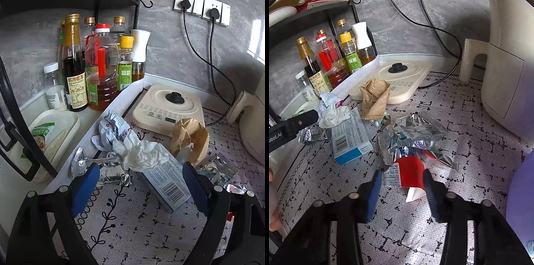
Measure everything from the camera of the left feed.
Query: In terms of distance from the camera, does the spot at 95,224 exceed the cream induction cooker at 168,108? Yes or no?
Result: No
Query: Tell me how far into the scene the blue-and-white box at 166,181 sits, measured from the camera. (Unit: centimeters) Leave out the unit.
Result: 16.9
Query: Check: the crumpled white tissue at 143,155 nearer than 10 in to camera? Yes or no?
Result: Yes
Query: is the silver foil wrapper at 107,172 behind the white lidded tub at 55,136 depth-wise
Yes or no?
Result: No
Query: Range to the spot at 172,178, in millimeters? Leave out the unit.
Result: 172
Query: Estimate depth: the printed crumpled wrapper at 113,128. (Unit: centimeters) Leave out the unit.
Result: 20.8
